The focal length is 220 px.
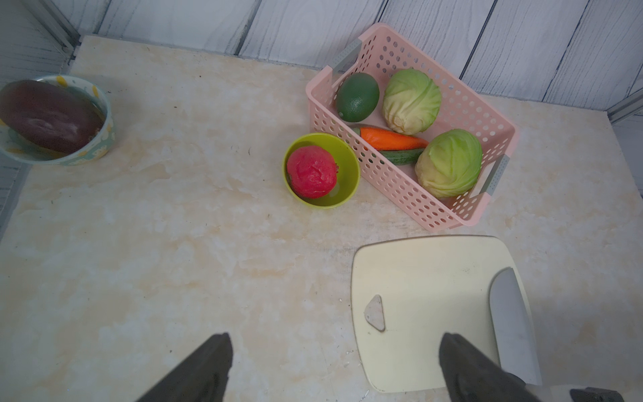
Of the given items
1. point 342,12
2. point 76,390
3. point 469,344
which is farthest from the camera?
point 342,12

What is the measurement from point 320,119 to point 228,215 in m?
0.188

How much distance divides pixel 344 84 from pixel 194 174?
0.882ft

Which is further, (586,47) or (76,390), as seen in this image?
(586,47)

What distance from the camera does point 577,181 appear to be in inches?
18.18

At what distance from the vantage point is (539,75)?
0.477 metres

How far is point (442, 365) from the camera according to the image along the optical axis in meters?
0.088

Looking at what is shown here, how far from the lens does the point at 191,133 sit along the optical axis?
0.352 metres

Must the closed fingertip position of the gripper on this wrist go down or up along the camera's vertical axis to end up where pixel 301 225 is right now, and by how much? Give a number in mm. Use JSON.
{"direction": "up", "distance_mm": 30}

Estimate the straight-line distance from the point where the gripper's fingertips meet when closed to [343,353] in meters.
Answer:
0.241

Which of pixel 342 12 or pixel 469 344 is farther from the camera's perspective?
pixel 342 12

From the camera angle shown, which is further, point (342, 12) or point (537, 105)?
point (537, 105)

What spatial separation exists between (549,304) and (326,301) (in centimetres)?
37.1

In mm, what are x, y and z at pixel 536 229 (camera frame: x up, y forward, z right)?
(-30, 409, 376)

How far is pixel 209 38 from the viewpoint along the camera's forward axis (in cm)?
39.9

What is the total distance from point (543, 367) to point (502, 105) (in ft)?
1.527

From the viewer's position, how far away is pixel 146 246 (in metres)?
0.297

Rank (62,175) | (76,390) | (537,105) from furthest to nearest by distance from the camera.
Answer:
(537,105)
(62,175)
(76,390)

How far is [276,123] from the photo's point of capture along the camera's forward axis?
38.3cm

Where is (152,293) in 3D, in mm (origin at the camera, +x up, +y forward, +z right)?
(-97, 283, -222)

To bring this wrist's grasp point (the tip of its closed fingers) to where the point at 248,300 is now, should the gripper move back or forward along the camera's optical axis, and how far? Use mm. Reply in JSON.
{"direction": "forward", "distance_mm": 203}

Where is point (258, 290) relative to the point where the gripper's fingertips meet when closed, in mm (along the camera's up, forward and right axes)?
(-49, 209, -94)

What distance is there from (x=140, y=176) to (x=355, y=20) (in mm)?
409

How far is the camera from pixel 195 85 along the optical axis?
1.238 ft

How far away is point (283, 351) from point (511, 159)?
0.521 metres

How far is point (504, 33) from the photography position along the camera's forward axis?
403 mm

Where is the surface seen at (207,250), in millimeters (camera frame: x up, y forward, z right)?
(-49, 308, -166)
